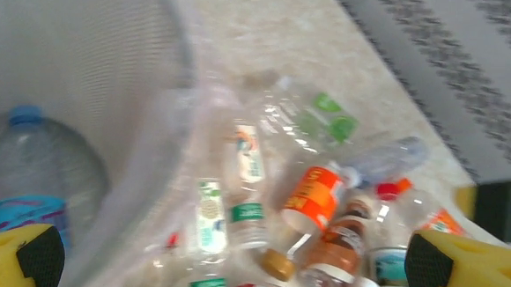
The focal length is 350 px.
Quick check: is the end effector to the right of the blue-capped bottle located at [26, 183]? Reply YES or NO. YES
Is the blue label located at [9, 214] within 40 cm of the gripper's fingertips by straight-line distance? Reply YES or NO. YES
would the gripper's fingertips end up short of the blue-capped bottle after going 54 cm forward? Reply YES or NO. NO
